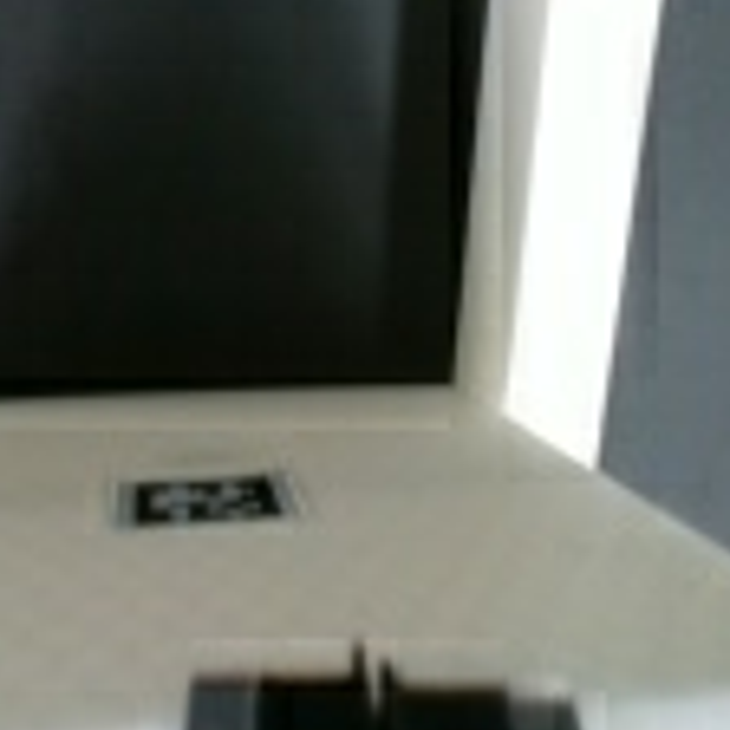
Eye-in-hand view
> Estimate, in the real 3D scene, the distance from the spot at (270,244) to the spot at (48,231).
Roughly 4.5 centimeters.
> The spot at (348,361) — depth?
Roughly 22.7 centimeters.
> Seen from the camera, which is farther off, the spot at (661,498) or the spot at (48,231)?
The spot at (661,498).
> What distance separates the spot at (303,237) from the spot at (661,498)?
Roughly 9.9 centimeters.
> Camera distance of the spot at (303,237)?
Roughly 21.5 centimeters.
